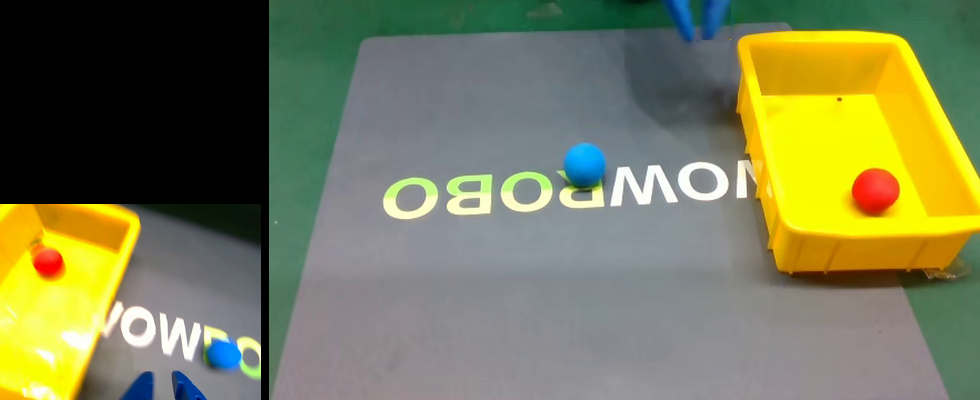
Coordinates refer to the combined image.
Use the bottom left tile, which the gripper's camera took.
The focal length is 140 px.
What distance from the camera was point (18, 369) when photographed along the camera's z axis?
6.36 inches

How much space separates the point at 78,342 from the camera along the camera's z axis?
0.590 feet

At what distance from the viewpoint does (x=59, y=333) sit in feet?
0.594

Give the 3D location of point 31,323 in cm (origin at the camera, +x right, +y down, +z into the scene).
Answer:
(-12.5, 2.5, 18.1)

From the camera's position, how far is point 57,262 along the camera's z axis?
0.647 feet

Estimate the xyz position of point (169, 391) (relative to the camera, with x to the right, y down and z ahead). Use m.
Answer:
(0.052, 0.113, 0.183)

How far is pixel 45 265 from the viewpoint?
190 mm

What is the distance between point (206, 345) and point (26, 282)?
275mm

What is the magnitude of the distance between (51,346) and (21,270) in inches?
4.72

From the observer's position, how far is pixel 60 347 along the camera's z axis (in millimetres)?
176

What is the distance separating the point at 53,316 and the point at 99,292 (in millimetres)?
68

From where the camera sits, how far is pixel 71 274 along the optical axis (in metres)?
0.211

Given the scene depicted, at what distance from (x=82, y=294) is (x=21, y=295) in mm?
79

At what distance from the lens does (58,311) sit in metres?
0.190

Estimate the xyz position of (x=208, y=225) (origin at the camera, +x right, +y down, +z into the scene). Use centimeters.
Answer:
(17.6, -17.4, 31.5)

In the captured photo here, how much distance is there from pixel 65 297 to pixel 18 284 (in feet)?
0.216

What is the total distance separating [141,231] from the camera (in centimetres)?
28.1

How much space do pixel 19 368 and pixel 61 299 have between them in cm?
9.4
